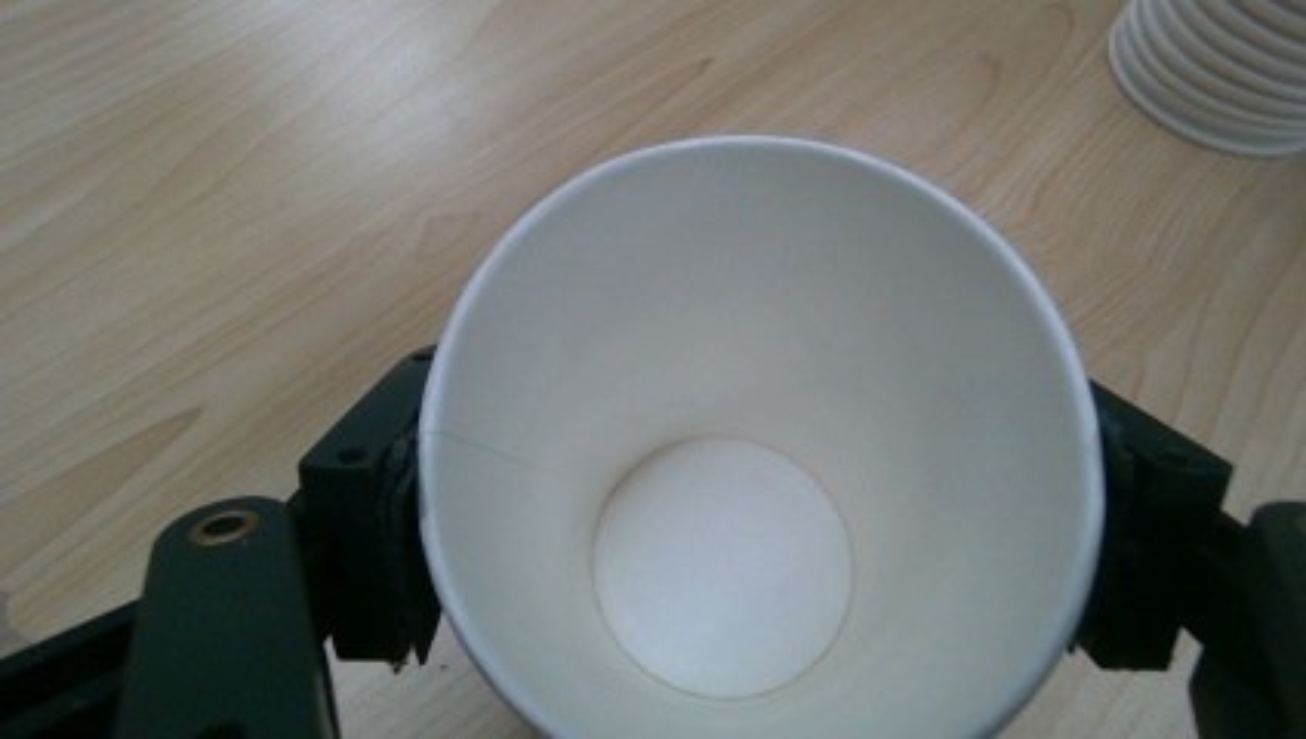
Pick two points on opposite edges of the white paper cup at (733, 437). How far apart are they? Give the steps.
Actual span ≈ 6.5 cm
Opposite edges: (423, 437), (1095, 437)
Apparent span = 1095 - 423 = 672 px
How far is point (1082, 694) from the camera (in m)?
0.137
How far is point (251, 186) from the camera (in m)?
0.185
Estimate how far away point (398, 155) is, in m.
0.191
